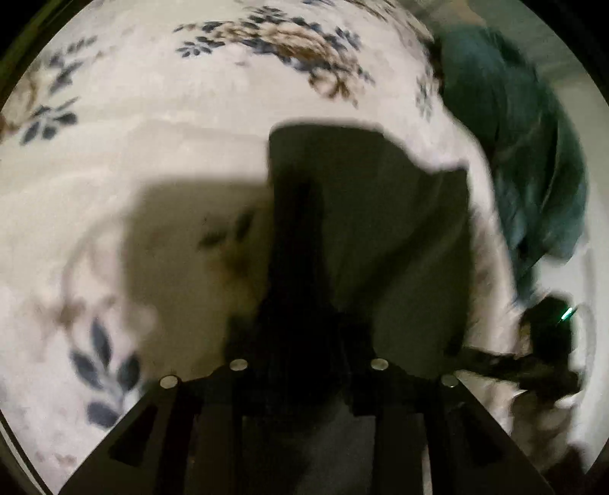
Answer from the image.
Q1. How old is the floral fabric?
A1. Can't tell from a photo.

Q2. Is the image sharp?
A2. No, it is rather blurry and grainy.

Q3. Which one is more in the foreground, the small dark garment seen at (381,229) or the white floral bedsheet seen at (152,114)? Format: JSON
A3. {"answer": "white floral bedsheet"}

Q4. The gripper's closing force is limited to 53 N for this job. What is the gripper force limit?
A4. The gripper force limit is 53 N.

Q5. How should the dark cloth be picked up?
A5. Pinch a fold and lift gently.

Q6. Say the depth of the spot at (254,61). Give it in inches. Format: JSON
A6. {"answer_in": 6.3}

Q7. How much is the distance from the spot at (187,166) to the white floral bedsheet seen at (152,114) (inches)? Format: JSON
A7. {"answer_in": 2.2}

